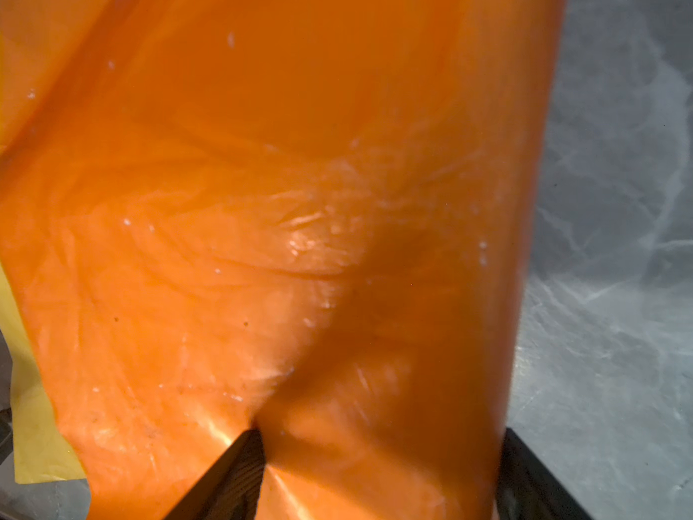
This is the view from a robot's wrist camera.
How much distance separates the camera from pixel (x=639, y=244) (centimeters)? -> 10.7 cm
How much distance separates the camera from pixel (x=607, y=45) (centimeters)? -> 9.6 cm
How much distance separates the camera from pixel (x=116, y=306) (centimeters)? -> 10.0 cm
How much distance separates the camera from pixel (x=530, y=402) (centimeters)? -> 13.8 cm
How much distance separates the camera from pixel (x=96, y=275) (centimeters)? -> 9.9 cm
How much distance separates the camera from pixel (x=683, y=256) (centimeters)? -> 10.3 cm
